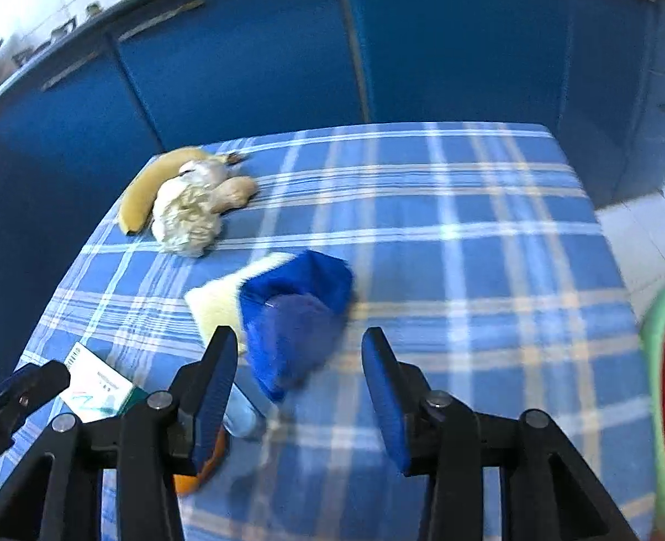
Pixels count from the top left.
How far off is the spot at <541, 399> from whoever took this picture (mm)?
Depth: 164 millimeters.
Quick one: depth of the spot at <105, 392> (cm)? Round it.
I'd say 19 centimeters.
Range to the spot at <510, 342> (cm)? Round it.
19 centimeters, roughly.
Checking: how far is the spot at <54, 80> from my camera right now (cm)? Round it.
Approximately 37 centimeters.
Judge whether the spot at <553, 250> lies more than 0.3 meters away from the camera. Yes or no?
No
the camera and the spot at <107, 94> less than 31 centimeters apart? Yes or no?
No
